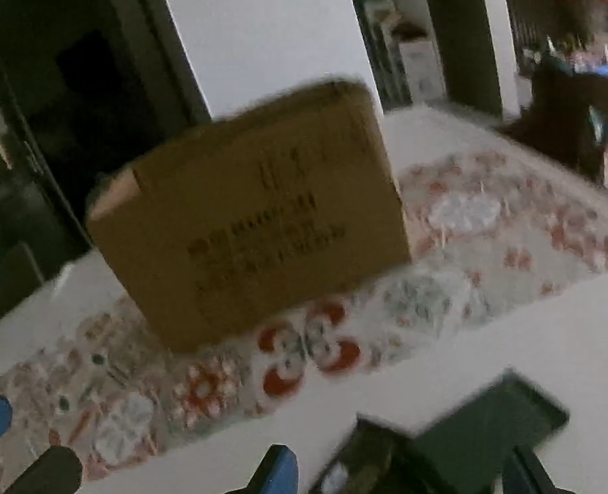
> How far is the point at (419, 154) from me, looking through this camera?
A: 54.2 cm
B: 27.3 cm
A
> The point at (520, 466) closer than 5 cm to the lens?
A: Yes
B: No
B
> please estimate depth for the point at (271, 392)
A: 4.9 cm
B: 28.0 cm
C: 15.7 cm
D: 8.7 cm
B
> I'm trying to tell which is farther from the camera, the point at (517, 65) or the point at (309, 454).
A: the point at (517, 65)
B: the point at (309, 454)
A
